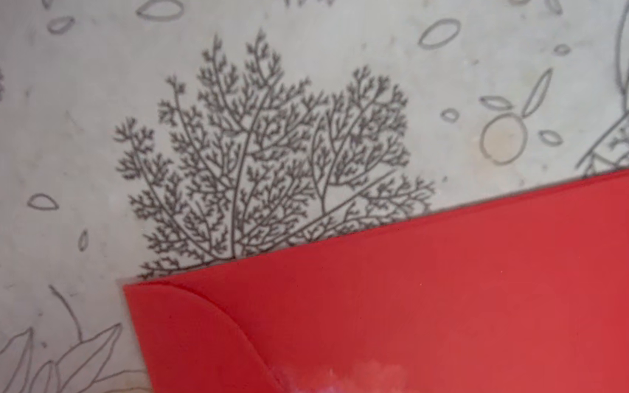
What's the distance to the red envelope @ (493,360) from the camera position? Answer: 4 in
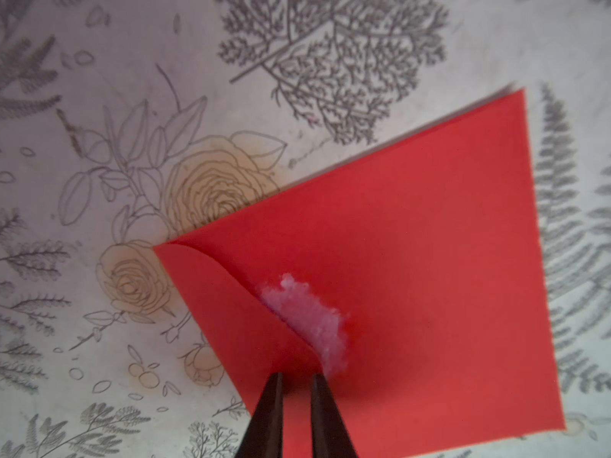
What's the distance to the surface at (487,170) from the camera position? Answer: 3 in
